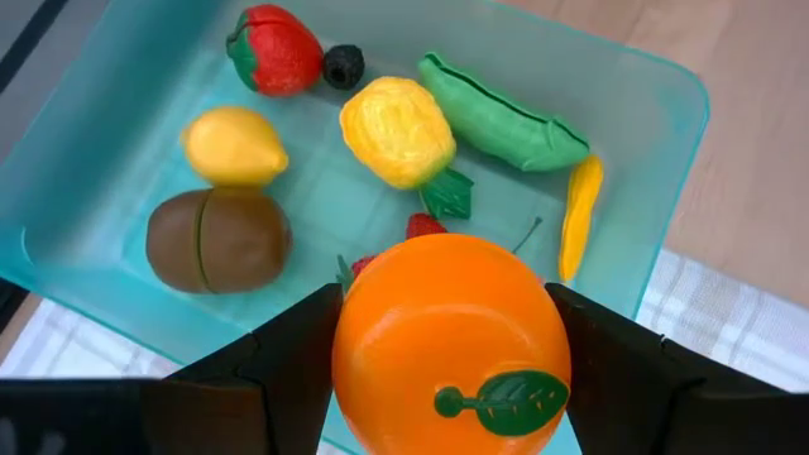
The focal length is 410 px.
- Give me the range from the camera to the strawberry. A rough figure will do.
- 203 millimeters
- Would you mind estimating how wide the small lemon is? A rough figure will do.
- 43 millimeters
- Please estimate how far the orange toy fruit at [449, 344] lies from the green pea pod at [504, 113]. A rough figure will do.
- 158 millimeters
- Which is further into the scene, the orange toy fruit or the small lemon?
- the small lemon
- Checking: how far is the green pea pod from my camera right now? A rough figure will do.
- 200 millimeters
